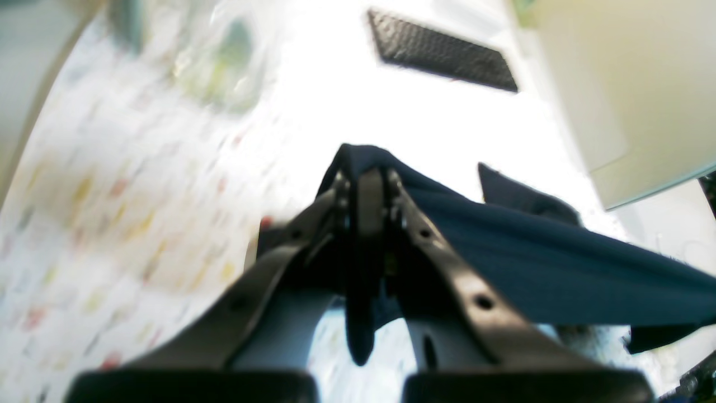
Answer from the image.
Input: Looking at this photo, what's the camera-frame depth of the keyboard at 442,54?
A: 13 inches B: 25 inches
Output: B
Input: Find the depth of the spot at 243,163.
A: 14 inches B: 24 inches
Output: A
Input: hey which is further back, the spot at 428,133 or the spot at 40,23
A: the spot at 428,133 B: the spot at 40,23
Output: A
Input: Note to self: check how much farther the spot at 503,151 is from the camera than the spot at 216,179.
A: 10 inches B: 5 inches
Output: A
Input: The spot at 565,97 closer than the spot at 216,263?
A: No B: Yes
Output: A
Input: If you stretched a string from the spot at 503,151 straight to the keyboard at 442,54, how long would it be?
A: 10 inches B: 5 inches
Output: A
